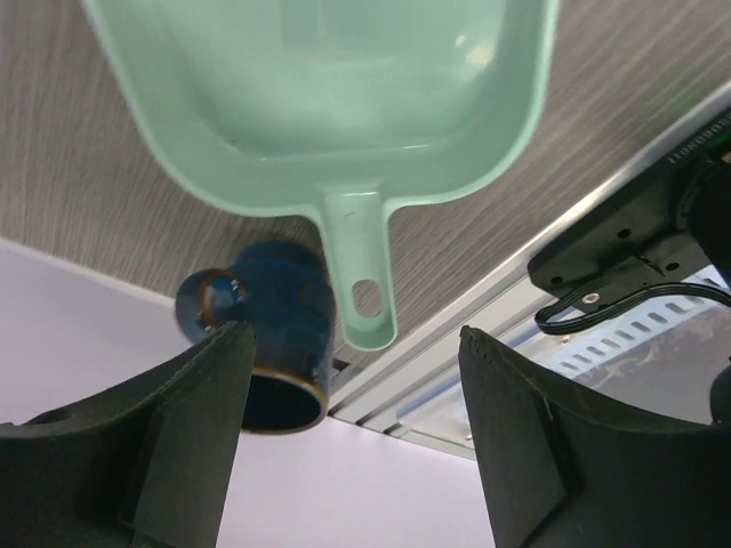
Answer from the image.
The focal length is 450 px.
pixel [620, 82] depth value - 17 cm.
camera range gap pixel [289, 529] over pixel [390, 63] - 14 cm.
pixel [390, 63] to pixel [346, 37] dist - 2 cm.
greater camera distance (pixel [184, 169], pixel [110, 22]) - Pixel [184, 169].
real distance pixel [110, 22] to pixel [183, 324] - 11 cm.
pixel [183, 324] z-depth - 17 cm.
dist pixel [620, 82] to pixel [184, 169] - 17 cm.
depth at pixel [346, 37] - 16 cm.
